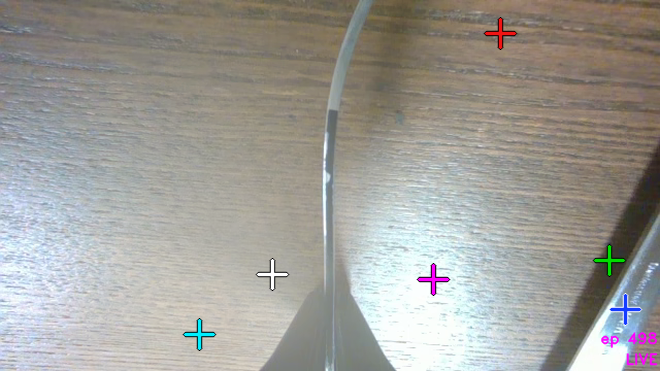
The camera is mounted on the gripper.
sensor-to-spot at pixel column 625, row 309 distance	8.6cm.
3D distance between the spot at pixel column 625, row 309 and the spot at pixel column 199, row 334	11.4cm.
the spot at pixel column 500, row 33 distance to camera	6.4cm.
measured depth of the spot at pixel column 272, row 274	8.5cm.
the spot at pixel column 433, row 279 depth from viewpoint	8.5cm.
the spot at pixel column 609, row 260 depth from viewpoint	8.3cm.
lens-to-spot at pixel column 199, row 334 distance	9.3cm.
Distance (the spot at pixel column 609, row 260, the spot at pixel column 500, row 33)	6.4cm.
